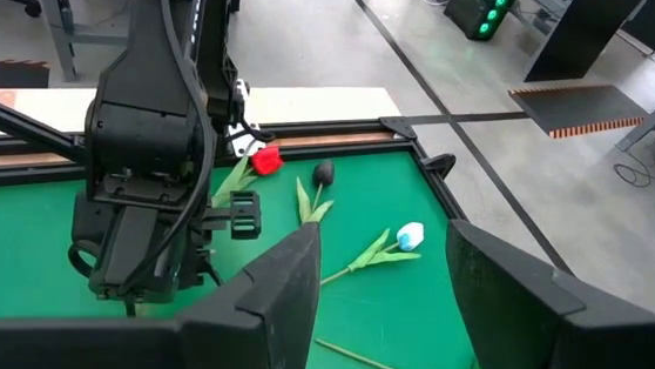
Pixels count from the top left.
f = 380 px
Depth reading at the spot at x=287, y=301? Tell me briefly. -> Maybe 0.07 metres.
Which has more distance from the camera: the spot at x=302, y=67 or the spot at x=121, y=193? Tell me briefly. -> Farther: the spot at x=302, y=67
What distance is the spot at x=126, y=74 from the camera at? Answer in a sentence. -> The depth is 0.26 metres.
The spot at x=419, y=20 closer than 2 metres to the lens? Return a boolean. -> False
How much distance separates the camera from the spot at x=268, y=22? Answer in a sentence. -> The camera is 2.50 metres from the spot at x=268, y=22.
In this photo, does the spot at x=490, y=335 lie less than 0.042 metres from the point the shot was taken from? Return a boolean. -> False
